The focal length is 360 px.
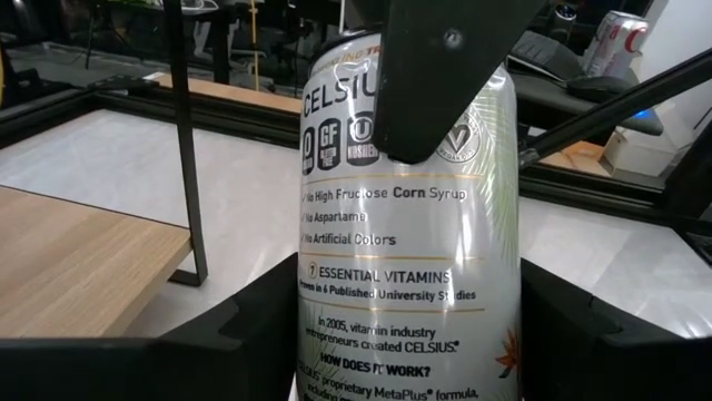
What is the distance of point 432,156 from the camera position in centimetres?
7.2

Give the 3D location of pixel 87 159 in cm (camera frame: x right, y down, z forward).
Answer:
(-26.4, -4.3, 34.6)

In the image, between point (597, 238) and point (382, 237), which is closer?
point (382, 237)

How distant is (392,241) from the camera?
0.071m

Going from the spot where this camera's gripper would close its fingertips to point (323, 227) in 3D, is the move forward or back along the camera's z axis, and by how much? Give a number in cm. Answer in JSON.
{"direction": "back", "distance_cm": 3.2}

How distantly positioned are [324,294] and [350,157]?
0.096 feet

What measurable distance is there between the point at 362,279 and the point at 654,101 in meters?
0.420

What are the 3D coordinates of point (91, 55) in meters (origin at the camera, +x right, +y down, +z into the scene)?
(-2.123, -1.180, 2.824)

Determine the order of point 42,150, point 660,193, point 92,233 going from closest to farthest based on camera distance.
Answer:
1. point 92,233
2. point 42,150
3. point 660,193

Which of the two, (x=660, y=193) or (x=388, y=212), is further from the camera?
(x=660, y=193)

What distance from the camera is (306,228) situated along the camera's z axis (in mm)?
83

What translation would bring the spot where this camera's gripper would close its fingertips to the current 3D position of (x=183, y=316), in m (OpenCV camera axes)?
(-0.121, 0.052, 0.115)

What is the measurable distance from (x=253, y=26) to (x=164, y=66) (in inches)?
46.85

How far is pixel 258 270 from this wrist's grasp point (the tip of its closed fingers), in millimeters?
179

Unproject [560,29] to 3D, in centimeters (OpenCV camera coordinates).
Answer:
(101.3, -87.9, 179.6)

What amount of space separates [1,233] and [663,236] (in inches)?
22.11

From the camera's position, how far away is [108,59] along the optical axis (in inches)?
110.17

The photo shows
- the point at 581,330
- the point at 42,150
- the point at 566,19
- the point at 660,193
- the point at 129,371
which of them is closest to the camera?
the point at 129,371

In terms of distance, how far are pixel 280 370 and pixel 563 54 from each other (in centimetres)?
99.1

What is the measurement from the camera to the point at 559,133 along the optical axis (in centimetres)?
38.0

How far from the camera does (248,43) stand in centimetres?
219.8

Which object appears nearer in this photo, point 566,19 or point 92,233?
point 92,233

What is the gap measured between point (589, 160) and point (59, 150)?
2.197 feet

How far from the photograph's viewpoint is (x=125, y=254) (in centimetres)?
19.9

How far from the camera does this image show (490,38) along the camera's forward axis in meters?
0.063

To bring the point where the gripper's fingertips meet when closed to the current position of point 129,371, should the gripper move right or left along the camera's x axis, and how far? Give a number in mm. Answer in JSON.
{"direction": "left", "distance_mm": 33}

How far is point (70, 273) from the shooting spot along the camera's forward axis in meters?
0.183
